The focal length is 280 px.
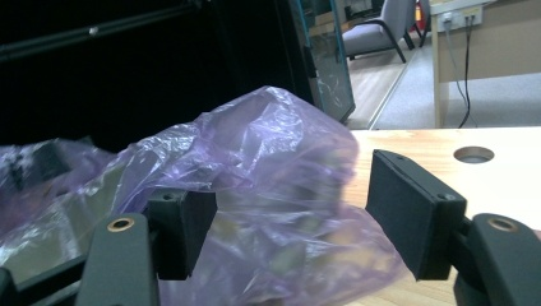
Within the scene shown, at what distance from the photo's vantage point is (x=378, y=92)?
7.893 ft

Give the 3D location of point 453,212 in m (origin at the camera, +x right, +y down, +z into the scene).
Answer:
(0.045, 0.015, 0.067)

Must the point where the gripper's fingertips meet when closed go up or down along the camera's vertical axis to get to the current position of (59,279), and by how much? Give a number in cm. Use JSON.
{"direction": "down", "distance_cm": 2.2}

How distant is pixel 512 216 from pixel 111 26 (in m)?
1.220

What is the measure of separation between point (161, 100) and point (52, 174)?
118.5 cm

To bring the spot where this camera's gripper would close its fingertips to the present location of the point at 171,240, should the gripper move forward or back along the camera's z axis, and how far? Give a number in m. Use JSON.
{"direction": "back", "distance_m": 0.037}

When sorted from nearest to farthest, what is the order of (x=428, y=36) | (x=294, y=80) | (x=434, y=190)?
1. (x=434, y=190)
2. (x=294, y=80)
3. (x=428, y=36)

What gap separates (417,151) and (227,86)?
128.3cm

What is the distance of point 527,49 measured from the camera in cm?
118.3

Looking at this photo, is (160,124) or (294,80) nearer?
(160,124)

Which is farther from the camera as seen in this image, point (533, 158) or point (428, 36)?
point (428, 36)

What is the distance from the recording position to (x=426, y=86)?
7.321ft

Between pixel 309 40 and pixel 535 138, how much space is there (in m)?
1.352

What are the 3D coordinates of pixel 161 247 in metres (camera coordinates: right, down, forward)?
(-0.030, 0.026, 0.075)

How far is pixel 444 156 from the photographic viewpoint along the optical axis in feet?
1.413

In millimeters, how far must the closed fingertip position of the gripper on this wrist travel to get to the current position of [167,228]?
54

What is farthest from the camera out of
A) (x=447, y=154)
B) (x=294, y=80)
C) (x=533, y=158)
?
(x=294, y=80)

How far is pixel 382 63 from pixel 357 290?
3.249 meters

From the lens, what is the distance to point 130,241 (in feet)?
0.199

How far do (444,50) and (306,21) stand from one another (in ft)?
2.393

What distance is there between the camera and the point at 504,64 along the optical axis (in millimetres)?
1248

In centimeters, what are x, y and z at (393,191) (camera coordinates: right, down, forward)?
(3.8, 1.2, 8.6)

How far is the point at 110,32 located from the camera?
1.007 m

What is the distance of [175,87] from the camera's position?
1.327 metres

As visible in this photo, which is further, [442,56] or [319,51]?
[319,51]

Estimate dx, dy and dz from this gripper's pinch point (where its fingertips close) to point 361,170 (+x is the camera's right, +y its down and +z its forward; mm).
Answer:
(145, 23, 353)

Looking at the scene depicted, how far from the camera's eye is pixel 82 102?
102.2cm
